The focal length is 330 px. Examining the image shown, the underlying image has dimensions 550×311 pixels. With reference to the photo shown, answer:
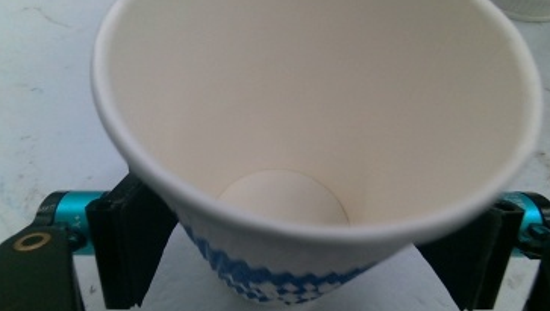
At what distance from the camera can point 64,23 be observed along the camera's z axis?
8.47 inches

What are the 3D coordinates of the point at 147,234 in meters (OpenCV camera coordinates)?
(-0.032, 0.020, 0.081)

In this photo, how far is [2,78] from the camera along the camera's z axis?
181 mm

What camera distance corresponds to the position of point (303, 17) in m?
0.098

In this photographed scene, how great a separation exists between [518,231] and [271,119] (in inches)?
2.67

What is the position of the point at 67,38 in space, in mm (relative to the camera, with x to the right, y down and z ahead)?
(-134, -75, 206)

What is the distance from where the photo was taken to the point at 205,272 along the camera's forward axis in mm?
124

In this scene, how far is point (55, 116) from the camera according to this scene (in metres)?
0.166

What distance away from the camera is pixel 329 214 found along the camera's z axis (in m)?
0.125

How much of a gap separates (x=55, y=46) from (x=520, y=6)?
31.3 centimetres

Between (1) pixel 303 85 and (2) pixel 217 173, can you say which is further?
(2) pixel 217 173

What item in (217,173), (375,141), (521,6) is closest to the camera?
(375,141)

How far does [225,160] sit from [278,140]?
0.020 metres

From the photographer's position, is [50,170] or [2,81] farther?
[2,81]

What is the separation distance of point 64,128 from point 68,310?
14.4cm

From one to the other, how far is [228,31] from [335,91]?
0.036 m

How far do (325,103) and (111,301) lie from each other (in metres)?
0.075

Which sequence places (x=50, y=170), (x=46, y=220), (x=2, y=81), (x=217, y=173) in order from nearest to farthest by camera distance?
(x=46, y=220) → (x=217, y=173) → (x=50, y=170) → (x=2, y=81)

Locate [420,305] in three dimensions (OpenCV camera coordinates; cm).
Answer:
(5.4, 5.6, 12.2)

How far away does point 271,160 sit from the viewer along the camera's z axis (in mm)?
130

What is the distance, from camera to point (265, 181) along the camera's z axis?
137 millimetres

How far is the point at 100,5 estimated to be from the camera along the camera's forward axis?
23.0cm

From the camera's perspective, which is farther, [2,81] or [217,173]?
[2,81]
